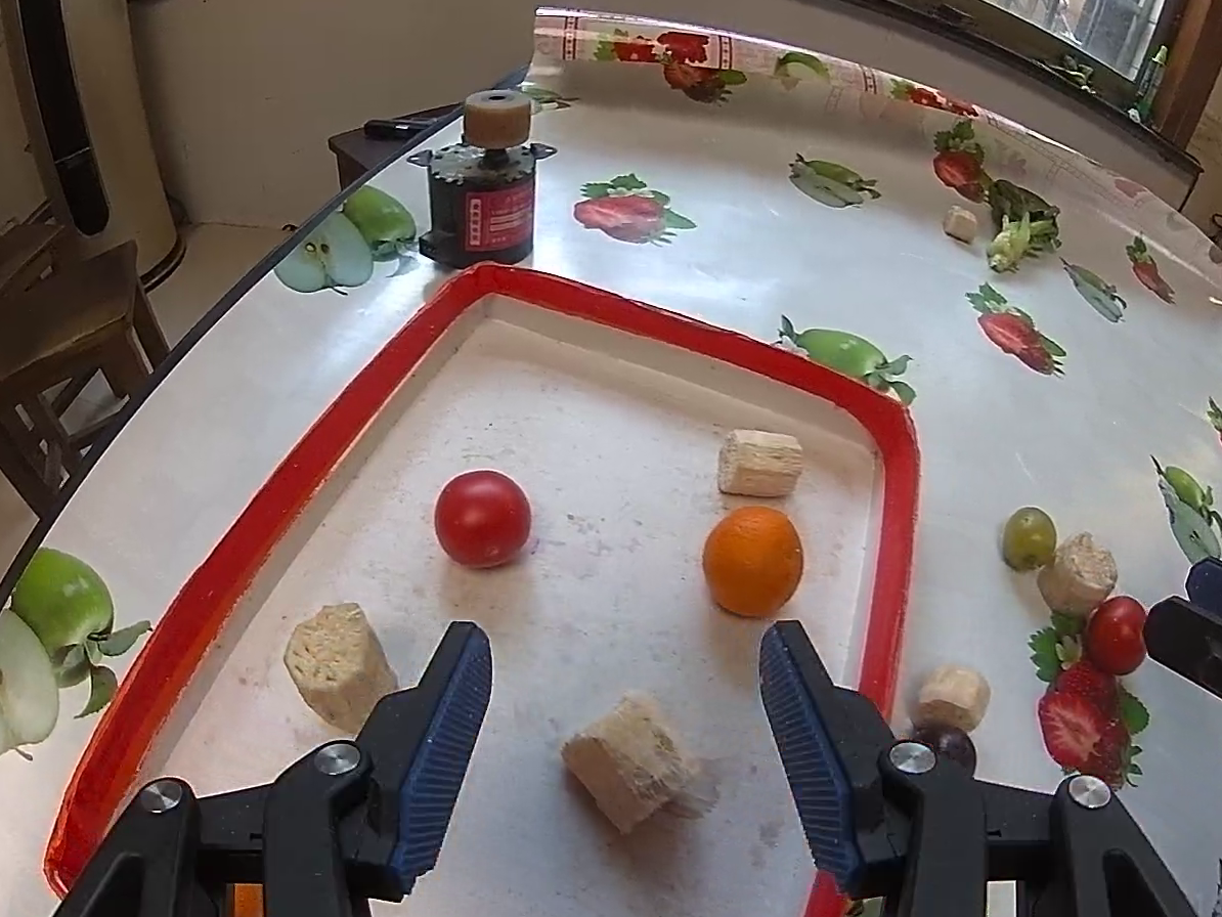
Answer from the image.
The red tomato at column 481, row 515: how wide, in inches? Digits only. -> 1.2
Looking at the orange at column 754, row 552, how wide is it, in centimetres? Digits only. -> 3.3
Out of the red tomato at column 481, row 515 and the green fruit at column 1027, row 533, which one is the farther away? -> green fruit
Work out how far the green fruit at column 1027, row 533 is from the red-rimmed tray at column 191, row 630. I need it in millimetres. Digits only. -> 312
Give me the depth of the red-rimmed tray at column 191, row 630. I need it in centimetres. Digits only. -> 15.9
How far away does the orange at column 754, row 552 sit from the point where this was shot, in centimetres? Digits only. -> 19.2
